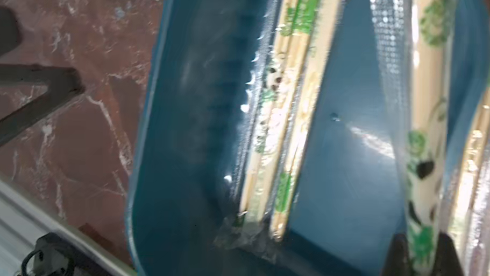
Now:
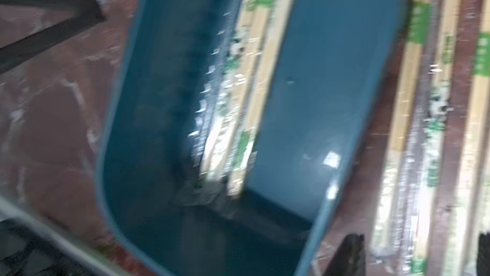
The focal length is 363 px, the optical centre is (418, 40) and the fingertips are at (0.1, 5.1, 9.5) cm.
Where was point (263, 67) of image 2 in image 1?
[304, 100]
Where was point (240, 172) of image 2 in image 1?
[282, 215]
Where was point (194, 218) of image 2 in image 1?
[233, 261]
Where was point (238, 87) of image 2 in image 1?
[276, 121]
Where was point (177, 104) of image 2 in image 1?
[210, 139]
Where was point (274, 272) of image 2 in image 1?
out of view
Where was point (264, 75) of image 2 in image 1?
[305, 110]
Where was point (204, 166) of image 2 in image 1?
[243, 204]
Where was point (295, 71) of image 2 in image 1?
[341, 107]
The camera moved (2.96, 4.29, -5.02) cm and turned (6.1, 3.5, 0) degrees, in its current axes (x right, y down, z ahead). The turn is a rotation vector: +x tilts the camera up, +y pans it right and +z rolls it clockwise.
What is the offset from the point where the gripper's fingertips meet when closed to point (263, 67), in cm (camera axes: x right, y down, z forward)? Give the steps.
Match in image 1: (304, 100)
Lens distortion: small
With the camera's turn undone = (304, 100) rotated by (-6.1, -3.5, 0) degrees = (276, 142)
Parallax in y = 142 − 67 = 75 px
Pixels from centre = 142 − 40 = 102 px
Depth = (focal length × move down − pixels from centre × move ahead) / parallax = (363 × 4.29 − 102 × (-5.02)) / 75 = (1557.27 − (-512.04)) / 75 = 2069.31 / 75 = 27.6 cm
Right of the camera ≈ -11.7 cm
Down from the camera ≈ 1.9 cm
From the fingertips = (right, down, depth) − fingertips = (-11.7, 1.9, 27.6) − (0.1, 5.1, 9.5) = (-11.8, -3.2, 18.1) cm
Between the fingers? no
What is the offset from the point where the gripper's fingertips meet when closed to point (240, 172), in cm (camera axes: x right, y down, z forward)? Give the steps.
Match in image 1: (282, 215)
Lens distortion: small
With the camera's turn undone = (282, 215) rotated by (-6.1, -3.5, 0) degrees = (247, 271)
Parallax in y = 271 − 172 = 99 px
Pixels from centre = 271 − 40 = 231 px
Depth = (focal length × move down − pixels from centre × move ahead) / parallax = (363 × 4.29 − 231 × (-5.02)) / 99 = (1557.27 − (-1159.62)) / 99 = 2716.89 / 99 = 27.4 cm
Right of the camera ≈ -13.5 cm
Down from the camera ≈ 9.3 cm
From the fingertips = (right, down, depth) − fingertips = (-13.5, 9.3, 27.4) − (0.1, 5.1, 9.5) = (-13.6, 4.2, 17.9) cm
Between the fingers? no
